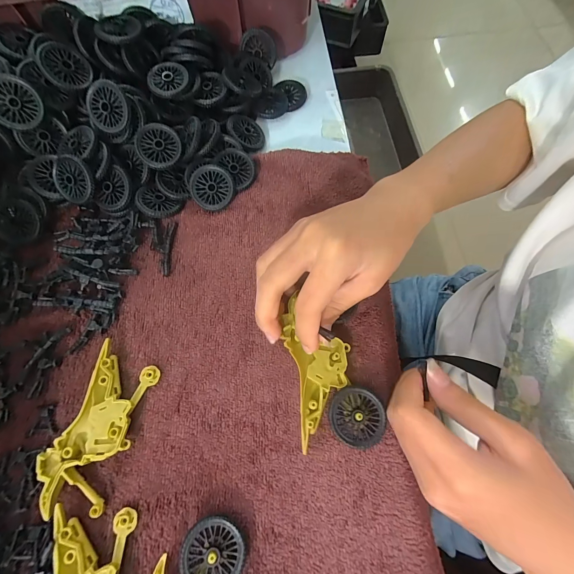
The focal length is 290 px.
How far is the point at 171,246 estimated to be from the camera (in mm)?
254

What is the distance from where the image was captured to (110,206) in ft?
0.825

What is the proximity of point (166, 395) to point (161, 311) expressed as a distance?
2.52 inches

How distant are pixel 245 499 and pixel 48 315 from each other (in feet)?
0.677

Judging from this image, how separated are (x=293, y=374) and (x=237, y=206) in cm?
15.3

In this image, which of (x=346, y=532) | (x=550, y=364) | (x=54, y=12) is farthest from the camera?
(x=54, y=12)

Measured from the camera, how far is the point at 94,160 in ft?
0.803

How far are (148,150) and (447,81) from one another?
212.4cm

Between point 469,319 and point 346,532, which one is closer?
point 346,532

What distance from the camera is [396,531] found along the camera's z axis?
0.606 ft

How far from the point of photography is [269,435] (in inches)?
8.05

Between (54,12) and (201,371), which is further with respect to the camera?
(54,12)

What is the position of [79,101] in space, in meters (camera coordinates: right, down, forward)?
(-0.185, -0.165, 0.260)

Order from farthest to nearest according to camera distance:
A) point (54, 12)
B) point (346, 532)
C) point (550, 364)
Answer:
point (54, 12) > point (550, 364) > point (346, 532)

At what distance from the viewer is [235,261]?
0.249m

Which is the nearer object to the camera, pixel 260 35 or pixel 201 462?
pixel 201 462

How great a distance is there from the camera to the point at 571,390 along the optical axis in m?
0.193

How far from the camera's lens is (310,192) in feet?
0.832

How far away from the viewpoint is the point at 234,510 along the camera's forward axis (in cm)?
19.0

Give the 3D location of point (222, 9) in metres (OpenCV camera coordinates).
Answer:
(-0.060, -0.260, 0.274)

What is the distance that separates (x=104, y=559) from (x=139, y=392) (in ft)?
0.315

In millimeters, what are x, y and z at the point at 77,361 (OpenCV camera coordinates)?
(-161, 57, 224)

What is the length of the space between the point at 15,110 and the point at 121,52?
3.89 inches
